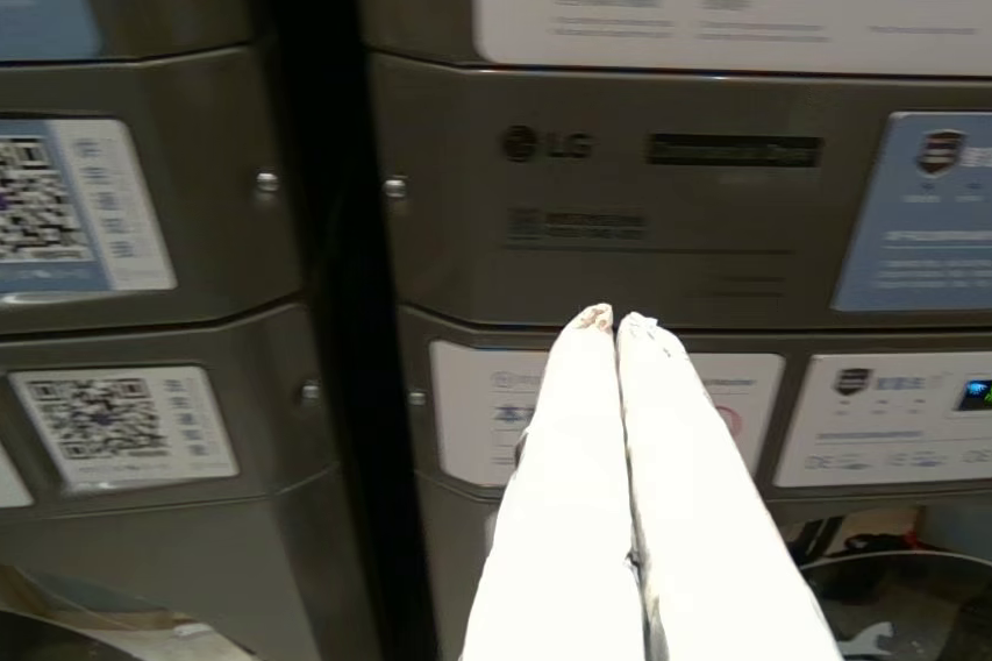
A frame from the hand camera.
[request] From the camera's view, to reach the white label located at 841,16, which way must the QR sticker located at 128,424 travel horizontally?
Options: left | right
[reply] right
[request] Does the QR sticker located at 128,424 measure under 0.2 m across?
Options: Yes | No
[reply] Yes
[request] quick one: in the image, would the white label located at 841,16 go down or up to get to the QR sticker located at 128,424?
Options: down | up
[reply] down
